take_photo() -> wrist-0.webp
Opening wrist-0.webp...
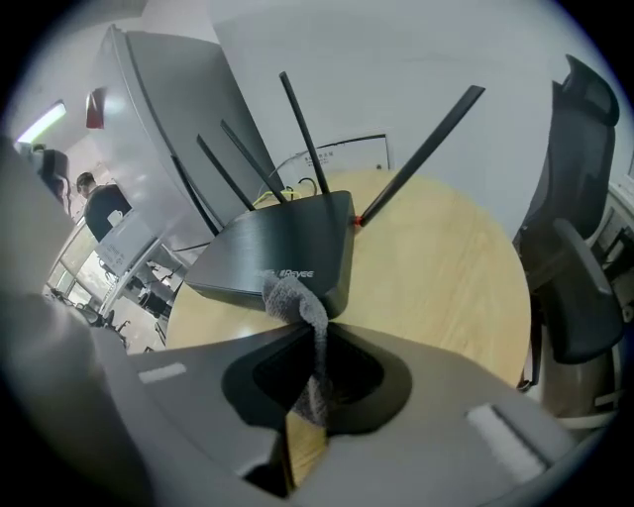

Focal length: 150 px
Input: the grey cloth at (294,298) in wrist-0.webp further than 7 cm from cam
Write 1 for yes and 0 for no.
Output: 1
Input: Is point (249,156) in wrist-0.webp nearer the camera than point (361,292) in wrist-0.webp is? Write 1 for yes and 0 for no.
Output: 0
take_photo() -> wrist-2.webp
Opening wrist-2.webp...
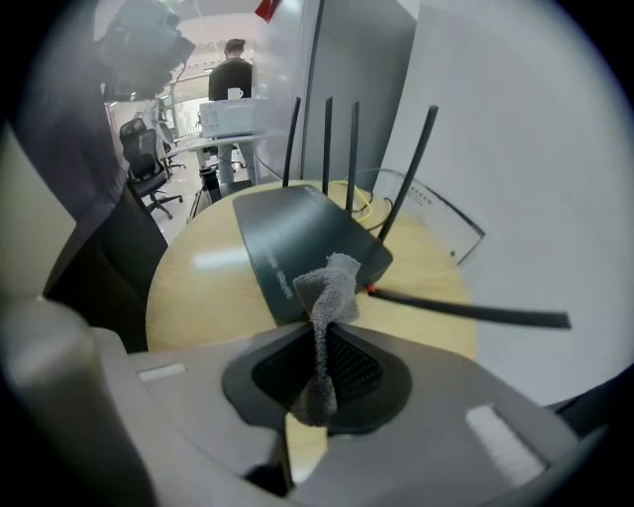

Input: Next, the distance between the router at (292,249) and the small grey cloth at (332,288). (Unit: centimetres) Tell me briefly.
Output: About 9.2 cm apart.
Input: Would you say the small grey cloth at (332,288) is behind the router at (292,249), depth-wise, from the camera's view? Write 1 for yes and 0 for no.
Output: 0
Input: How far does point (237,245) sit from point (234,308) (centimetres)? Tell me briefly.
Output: ~11.4 cm
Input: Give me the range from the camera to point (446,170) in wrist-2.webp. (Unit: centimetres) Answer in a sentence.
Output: Point (446,170) in wrist-2.webp sits about 28.7 cm away.
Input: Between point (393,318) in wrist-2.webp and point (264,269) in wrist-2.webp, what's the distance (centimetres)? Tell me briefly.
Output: About 17.8 cm.
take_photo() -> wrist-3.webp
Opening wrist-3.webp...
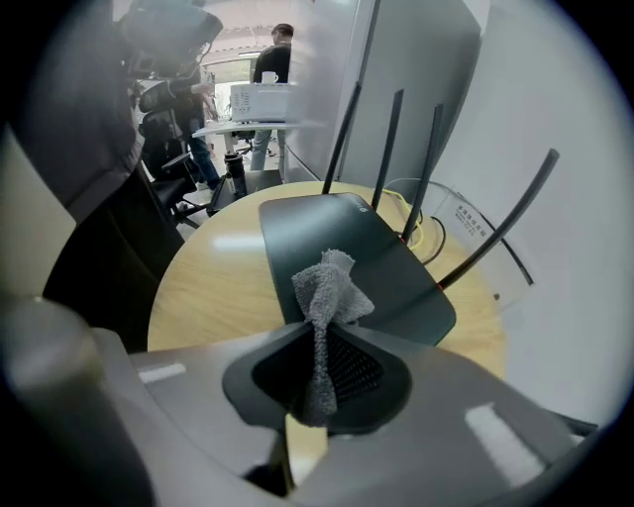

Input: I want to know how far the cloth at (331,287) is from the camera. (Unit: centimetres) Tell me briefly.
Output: 11.4 cm.
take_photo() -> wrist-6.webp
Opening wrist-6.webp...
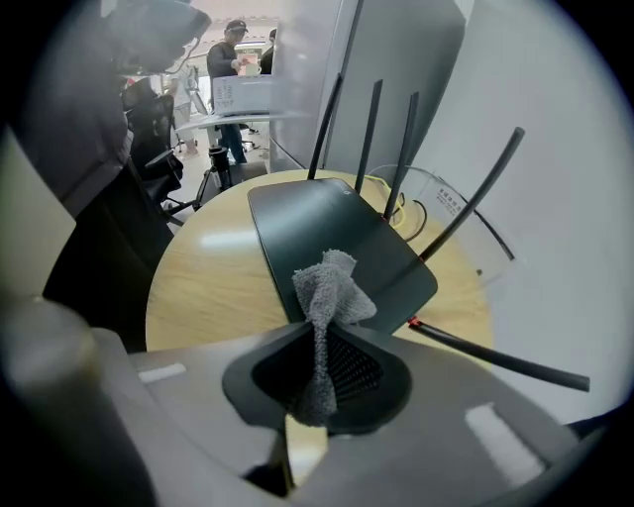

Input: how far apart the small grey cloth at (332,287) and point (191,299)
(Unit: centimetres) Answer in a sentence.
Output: My estimate is 16.7 cm.
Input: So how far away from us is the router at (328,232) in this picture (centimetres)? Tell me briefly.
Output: Roughly 17.8 cm.
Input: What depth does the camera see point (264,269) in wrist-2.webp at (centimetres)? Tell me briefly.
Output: Looks like 16.1 cm.
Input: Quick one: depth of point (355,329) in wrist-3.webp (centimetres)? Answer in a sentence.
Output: I'd estimate 9.1 cm.
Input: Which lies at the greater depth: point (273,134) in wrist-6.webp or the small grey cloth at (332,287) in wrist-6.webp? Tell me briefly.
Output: Point (273,134) in wrist-6.webp, by depth.
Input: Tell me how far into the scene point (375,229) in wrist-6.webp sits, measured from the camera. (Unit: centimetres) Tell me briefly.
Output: About 19.5 cm from the camera.
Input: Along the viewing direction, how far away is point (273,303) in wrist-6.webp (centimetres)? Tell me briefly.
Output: Close to 16.1 cm.
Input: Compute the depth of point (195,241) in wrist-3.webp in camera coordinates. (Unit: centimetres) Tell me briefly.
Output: Close to 20.0 cm.
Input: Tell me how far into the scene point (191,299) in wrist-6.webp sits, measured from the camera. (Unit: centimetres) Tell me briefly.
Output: Maybe 14.2 cm.
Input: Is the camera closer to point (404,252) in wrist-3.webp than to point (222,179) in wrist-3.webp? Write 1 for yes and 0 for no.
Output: 1
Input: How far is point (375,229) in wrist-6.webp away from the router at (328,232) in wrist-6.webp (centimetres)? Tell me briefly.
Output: 6.9 cm
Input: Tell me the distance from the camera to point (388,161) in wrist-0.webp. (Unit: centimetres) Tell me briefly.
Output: 35.7 cm or so.
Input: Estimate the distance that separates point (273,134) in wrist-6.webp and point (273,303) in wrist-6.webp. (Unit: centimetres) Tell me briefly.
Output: About 80.2 cm apart.
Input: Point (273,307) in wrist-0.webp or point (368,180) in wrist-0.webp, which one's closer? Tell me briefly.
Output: Point (273,307) in wrist-0.webp, I think.
